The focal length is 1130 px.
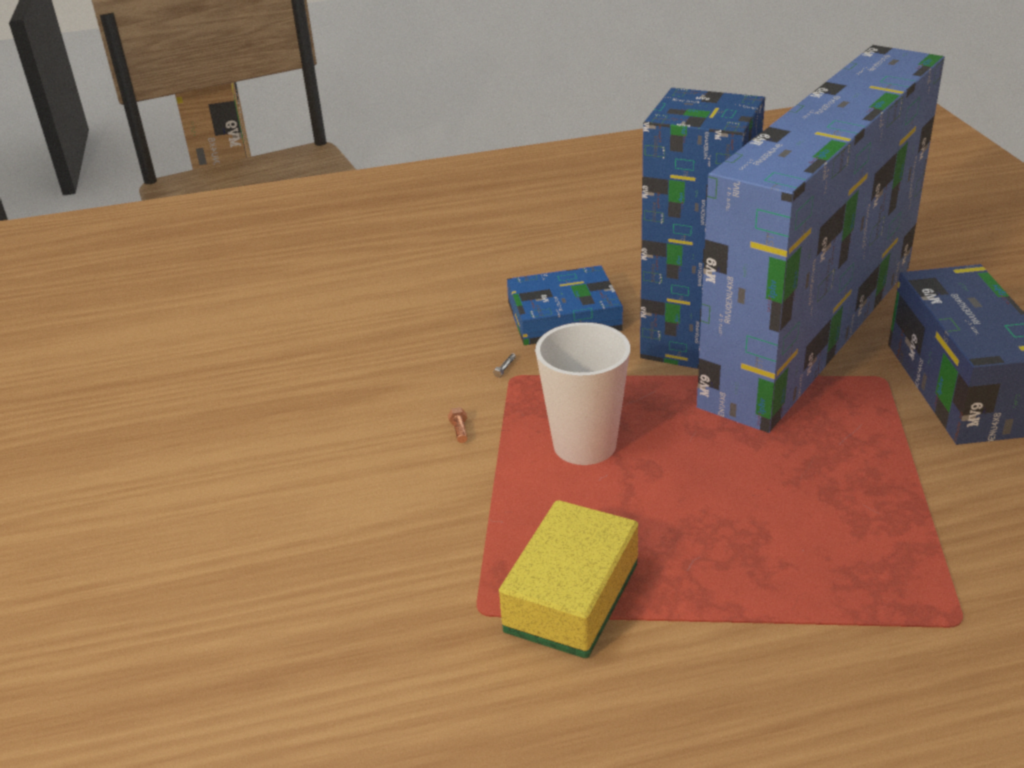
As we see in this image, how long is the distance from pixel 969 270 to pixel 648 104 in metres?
3.067

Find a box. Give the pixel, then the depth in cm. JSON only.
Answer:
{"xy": [680, 209], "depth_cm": 83.1}

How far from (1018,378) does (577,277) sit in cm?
36.7

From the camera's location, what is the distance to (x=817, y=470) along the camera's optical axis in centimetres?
79.4

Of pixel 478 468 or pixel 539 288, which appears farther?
pixel 539 288

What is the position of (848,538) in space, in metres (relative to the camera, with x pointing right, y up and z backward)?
(0.220, -0.101, -0.738)

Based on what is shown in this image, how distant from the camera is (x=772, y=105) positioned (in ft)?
12.306

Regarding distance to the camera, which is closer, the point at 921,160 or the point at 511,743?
the point at 511,743

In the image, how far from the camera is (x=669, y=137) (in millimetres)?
802

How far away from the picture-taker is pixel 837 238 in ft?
2.688

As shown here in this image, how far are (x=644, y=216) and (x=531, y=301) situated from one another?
147mm

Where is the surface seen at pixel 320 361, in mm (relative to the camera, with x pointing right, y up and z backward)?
(-160, 19, -944)

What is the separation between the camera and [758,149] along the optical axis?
2.538 ft

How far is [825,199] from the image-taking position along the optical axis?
2.533 ft

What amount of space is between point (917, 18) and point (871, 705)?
14.071ft

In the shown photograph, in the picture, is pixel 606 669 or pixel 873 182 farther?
pixel 873 182

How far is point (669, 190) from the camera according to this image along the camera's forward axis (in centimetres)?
82.5

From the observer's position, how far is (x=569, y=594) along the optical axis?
65.9cm
